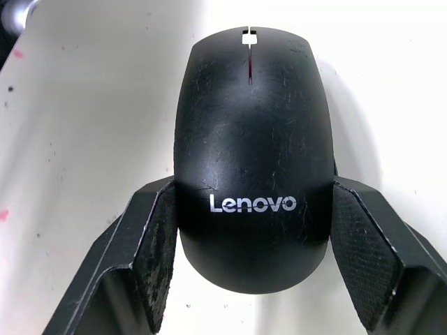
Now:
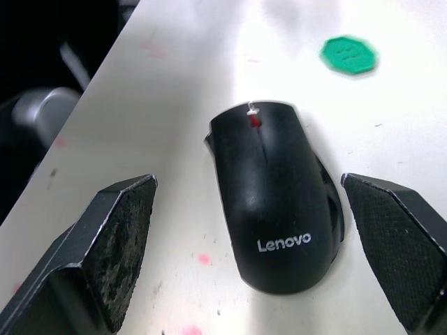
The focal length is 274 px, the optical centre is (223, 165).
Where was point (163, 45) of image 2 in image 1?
out of view
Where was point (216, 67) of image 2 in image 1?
out of view
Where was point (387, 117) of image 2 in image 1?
[433, 34]
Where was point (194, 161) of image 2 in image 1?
[171, 86]
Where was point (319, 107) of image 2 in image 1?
[340, 18]
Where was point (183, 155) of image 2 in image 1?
[159, 79]
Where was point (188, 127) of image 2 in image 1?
[168, 43]
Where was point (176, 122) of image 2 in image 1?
[154, 36]
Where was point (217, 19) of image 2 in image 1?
out of view
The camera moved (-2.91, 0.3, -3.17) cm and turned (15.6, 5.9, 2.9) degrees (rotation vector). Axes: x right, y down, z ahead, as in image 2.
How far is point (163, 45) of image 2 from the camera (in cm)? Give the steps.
In image 1: out of view, so can't triangulate
Estimated depth ≈ 27.1 cm
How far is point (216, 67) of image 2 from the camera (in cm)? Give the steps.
In image 1: out of view, so can't triangulate
Estimated depth ≈ 25.3 cm
